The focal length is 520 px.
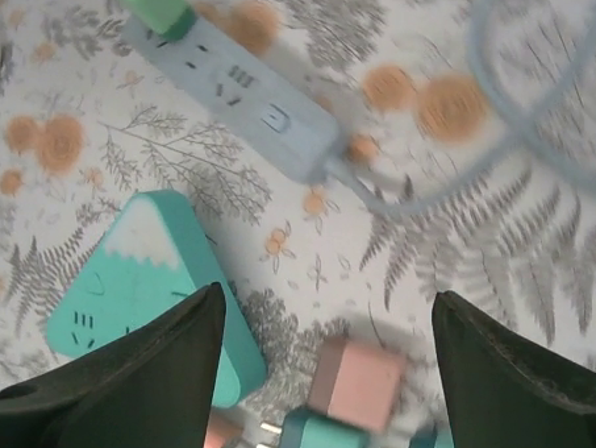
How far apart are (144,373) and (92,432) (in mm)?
18

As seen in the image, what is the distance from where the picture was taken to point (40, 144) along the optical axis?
0.416 meters

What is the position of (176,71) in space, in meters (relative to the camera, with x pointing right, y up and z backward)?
(-0.076, 0.096, -0.334)

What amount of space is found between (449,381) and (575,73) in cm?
21.9

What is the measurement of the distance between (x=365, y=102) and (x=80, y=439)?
0.275 meters

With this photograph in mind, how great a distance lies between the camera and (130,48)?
0.389m

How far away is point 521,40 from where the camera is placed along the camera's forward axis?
0.281 metres

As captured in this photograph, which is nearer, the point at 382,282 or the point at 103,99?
the point at 382,282

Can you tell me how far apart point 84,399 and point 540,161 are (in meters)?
0.262

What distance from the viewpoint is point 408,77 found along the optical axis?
30.5cm

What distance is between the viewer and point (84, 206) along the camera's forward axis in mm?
392

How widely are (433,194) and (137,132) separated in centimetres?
21.6

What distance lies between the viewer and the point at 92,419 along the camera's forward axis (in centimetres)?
7.1

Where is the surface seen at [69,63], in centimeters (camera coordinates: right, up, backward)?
(-17.6, 12.3, -41.2)

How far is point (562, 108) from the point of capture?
27.0 centimetres

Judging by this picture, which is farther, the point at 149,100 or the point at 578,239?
the point at 149,100

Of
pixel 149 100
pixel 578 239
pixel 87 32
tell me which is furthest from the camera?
pixel 87 32

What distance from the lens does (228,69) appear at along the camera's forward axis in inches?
12.57

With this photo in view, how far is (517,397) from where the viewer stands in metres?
0.078

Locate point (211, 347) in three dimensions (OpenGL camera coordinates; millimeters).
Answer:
(-22, -32, -135)

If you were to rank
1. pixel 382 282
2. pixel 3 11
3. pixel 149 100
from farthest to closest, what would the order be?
pixel 3 11
pixel 149 100
pixel 382 282

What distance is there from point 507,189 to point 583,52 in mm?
83

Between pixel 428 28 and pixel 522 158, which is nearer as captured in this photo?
pixel 522 158
